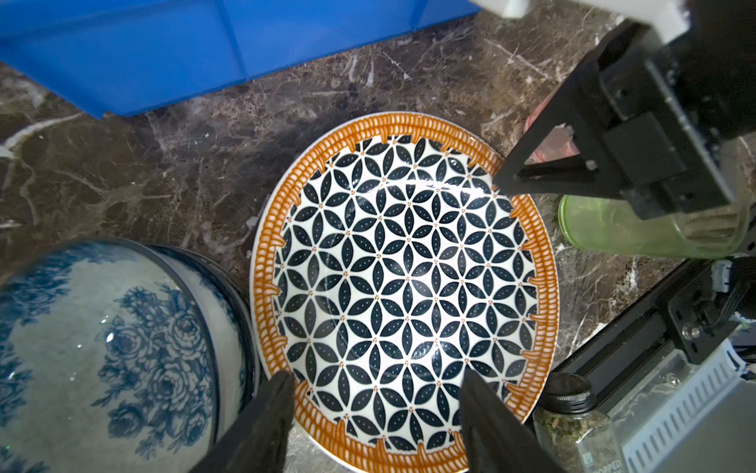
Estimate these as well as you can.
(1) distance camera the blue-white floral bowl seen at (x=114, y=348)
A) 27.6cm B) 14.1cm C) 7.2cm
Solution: B) 14.1cm
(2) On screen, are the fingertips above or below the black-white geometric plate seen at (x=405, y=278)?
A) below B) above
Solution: A) below
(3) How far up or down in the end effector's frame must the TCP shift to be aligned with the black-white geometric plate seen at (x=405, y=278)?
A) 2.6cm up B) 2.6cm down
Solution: B) 2.6cm down
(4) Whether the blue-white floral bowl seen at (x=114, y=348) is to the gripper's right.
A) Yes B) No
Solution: B) No
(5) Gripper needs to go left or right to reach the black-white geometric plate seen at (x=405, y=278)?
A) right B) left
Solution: A) right
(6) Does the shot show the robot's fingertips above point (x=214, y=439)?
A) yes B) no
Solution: A) yes
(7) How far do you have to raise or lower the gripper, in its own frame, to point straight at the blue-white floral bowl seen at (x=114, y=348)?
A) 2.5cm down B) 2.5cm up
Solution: A) 2.5cm down
